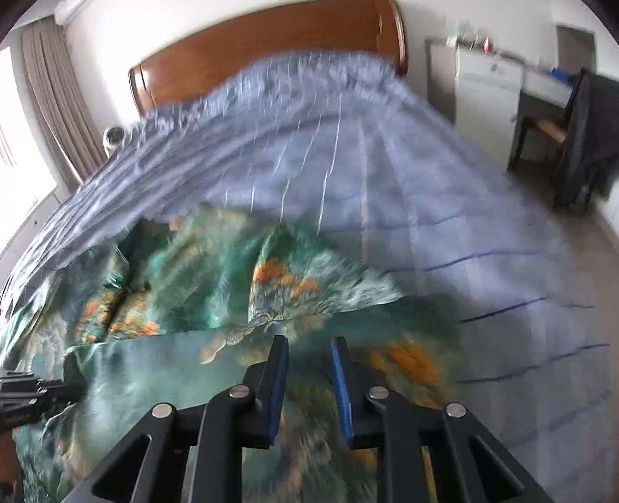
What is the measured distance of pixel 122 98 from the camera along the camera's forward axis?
140.5 centimetres

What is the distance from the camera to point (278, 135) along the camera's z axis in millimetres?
558

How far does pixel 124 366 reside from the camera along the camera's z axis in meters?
0.164

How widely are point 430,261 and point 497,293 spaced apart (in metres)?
0.062

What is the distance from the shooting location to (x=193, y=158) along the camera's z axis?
57.7cm

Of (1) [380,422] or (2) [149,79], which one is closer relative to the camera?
(1) [380,422]

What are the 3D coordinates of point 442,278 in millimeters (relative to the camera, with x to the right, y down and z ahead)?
(102, 19, 177)

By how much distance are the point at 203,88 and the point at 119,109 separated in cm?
94.9

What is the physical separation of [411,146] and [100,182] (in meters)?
1.079

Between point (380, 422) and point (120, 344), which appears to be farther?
point (120, 344)

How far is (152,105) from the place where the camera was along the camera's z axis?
53.87 inches

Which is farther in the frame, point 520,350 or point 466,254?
point 466,254

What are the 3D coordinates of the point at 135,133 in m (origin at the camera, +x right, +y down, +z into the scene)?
(-0.983, -0.701, 1.112)

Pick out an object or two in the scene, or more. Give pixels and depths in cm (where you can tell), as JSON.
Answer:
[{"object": "white cabinet", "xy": [488, 86]}, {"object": "wooden headboard", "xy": [271, 37]}, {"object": "blue checked sheet", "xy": [396, 203], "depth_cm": 26.4}]

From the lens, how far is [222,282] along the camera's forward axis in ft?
0.660

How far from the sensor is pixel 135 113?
1512mm

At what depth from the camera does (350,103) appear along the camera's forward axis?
0.708 m

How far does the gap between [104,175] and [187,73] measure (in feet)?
3.027
